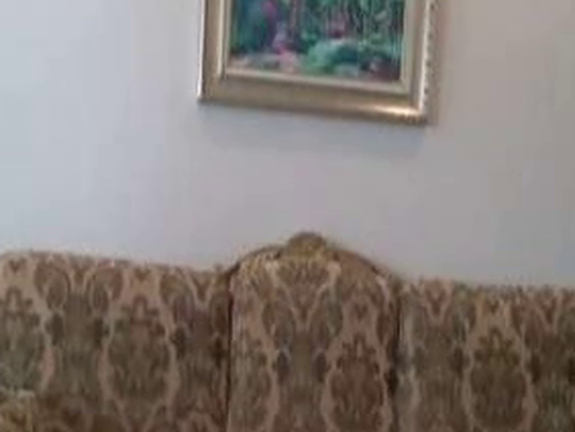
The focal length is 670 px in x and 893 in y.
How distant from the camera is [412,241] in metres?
2.37

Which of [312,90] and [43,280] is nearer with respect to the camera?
[43,280]

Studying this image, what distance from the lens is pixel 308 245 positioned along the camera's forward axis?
220.0cm

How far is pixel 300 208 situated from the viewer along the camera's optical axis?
2.32 metres

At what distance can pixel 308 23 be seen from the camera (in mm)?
2339

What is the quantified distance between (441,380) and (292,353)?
1.525 feet

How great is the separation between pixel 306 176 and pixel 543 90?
88.7cm

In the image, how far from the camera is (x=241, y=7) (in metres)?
2.30

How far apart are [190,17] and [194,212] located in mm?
491

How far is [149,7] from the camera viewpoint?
7.452 ft

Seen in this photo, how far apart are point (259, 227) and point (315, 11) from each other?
0.58 meters

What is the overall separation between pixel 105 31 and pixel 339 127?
0.83 meters

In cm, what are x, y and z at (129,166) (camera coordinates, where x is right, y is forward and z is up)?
(-53.3, 224.9, 12.5)

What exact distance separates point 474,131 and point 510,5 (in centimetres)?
35.7

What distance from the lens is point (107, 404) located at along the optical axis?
6.142 feet

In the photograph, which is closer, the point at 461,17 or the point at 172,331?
the point at 172,331

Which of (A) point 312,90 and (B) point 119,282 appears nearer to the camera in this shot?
(B) point 119,282

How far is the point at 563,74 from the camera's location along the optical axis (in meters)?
2.46

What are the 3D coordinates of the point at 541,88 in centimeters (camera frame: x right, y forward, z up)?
(90.8, 244.5, 33.7)

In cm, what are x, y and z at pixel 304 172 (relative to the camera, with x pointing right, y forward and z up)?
(6.0, 232.7, 11.1)

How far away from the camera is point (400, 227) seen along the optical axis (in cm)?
236.3
